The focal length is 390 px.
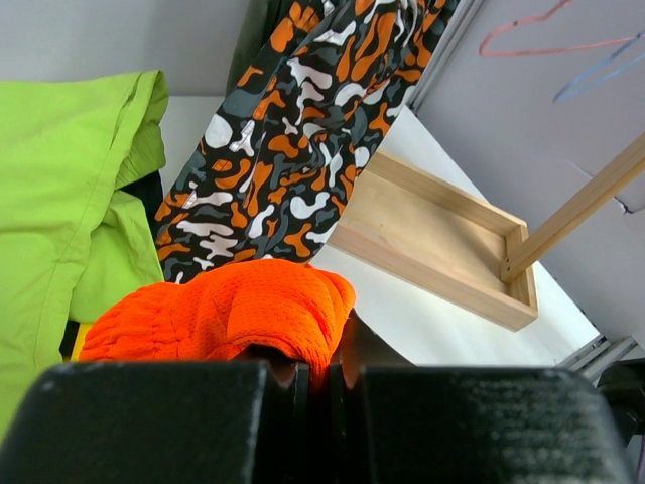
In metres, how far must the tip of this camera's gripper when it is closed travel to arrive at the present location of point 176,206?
0.305

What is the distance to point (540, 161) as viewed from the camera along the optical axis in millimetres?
848

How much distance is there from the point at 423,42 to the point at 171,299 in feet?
1.942

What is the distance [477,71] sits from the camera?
930 millimetres

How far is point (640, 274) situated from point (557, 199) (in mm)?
206

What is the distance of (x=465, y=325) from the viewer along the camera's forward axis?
0.640 metres

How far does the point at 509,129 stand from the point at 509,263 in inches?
13.58

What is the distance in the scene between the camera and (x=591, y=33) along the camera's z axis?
2.379 feet

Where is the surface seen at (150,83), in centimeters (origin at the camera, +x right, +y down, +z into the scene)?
(-17.7, -17.2, 43.4)

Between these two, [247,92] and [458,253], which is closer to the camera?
[247,92]

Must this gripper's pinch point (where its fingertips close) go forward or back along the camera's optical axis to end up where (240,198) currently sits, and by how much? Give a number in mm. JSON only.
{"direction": "forward", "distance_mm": 284}

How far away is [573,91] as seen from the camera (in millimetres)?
768

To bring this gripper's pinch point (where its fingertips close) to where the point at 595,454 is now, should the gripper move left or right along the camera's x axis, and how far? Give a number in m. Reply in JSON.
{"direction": "right", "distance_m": 0.025}

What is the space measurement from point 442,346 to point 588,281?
0.431m

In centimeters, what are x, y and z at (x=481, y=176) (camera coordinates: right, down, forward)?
(40.5, -16.0, 96.9)

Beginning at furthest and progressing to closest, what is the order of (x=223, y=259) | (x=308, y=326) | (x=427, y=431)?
(x=223, y=259) → (x=308, y=326) → (x=427, y=431)

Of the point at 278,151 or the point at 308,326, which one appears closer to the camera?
the point at 308,326

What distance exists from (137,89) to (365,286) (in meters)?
0.399

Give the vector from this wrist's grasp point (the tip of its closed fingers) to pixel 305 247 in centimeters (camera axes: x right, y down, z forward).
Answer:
(-1.2, -1.1, 43.1)

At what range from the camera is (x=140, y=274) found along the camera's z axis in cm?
41.1

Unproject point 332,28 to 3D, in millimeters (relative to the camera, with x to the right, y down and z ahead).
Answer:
(14, -178, 333)

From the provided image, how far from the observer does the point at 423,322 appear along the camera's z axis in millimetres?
615

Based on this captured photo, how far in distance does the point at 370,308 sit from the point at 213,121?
1.162 feet

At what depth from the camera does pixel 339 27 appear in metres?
0.336

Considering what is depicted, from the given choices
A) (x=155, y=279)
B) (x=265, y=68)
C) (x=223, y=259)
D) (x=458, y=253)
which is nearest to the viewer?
(x=265, y=68)

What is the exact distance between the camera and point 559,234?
62.6 centimetres

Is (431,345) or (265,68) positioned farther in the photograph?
(431,345)
